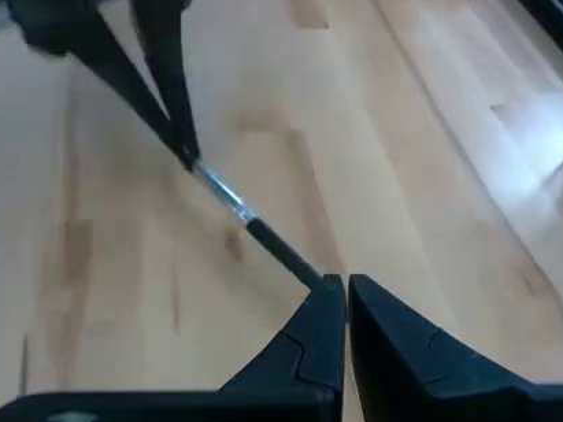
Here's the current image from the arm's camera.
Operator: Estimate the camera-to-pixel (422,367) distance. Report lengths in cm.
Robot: 6.2
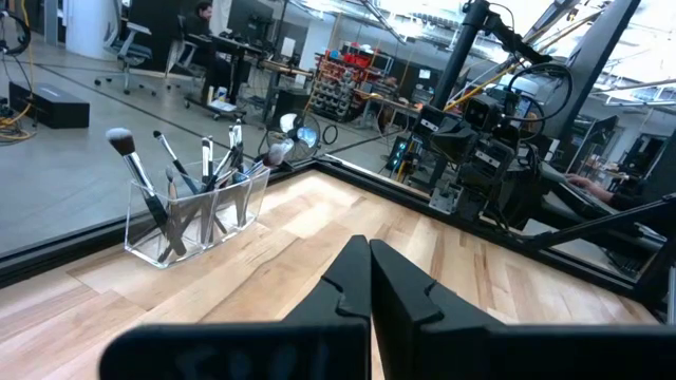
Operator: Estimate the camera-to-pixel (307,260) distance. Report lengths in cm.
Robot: 35.1
